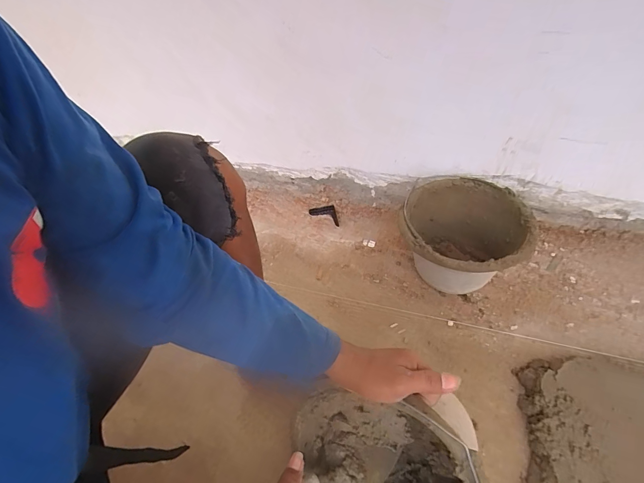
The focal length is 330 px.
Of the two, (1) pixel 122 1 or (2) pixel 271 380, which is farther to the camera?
(1) pixel 122 1

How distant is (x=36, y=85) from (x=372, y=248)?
75.2 centimetres

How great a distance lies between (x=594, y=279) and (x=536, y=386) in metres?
0.338

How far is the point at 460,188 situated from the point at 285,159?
50.2 cm

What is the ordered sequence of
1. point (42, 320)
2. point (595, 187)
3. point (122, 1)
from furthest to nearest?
point (122, 1)
point (595, 187)
point (42, 320)

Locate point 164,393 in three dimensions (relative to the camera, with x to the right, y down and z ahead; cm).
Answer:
(-31.1, 30.1, 66.2)

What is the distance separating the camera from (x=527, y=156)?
75.7 cm

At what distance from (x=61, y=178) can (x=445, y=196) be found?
742 millimetres

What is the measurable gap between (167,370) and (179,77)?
773 mm

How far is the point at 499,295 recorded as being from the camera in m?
0.750

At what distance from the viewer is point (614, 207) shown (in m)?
0.774

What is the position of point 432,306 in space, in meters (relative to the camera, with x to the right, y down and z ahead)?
(0.246, 0.144, 0.744)

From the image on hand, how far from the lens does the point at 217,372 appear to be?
0.678 meters

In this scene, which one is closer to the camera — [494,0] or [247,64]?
[494,0]

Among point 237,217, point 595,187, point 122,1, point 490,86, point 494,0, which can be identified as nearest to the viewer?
point 237,217

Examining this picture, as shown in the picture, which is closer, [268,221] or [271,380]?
[271,380]

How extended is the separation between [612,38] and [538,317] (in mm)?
526

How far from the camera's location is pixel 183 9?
32.87 inches

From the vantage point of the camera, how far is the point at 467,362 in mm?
648

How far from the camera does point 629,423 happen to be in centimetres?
51.5

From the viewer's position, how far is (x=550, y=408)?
0.545m

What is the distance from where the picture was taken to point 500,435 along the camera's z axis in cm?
56.0

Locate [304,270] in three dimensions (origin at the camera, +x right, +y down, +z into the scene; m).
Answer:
(-0.046, 0.075, 0.872)
